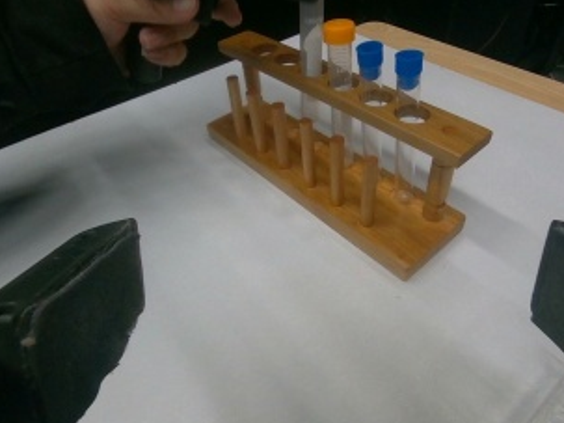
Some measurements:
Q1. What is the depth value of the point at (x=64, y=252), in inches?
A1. Close to 2.9 in.

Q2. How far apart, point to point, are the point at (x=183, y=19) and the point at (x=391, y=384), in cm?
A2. The distance is about 24.9 cm.

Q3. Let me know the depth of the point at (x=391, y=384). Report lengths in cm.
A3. I'd estimate 21.8 cm.

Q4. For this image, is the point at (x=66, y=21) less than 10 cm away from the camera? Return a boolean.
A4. False

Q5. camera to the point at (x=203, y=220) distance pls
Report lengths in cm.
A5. 32.2 cm, roughly.

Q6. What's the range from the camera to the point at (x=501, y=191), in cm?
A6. About 31.6 cm from the camera.

